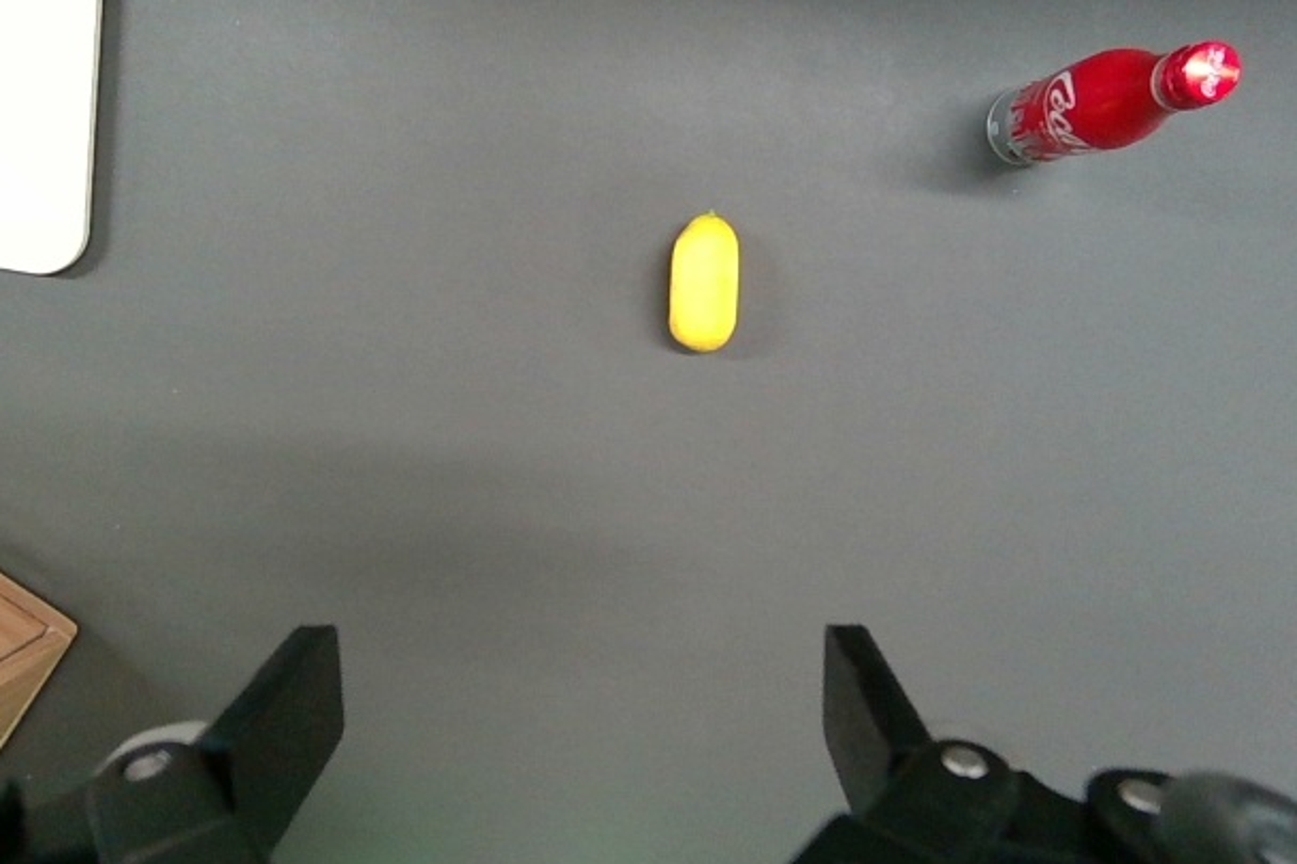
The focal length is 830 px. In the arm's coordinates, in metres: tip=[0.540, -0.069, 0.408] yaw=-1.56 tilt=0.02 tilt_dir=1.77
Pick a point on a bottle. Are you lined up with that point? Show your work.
Bottle: at (1118, 92)
Spot straight below the gripper: (622, 359)
Gap right in the image: about 0.250 m
Gap up in the image: about 0.145 m
Image right, in the arm's axes = (cos(yaw), sin(yaw)) = (cos(-1.56), sin(-1.56)) = (0.011, -1.000)
Image up, in the arm's axes = (-sin(yaw), cos(yaw)) = (1.000, 0.011)
Move = gap right * image right + gap up * image up = 0.250 * (0.011, -1.000) + 0.145 * (1.000, 0.011) = (0.148, -0.248) m
Target = tip + move = (0.540, -0.069) + (0.148, -0.248) = (0.688, -0.317) m
Length of the move = sqrt(0.148^2 + (-0.248)^2) = 0.289 m
Lined up (within 0.02 m)? 0.289 >= 0.02, so no
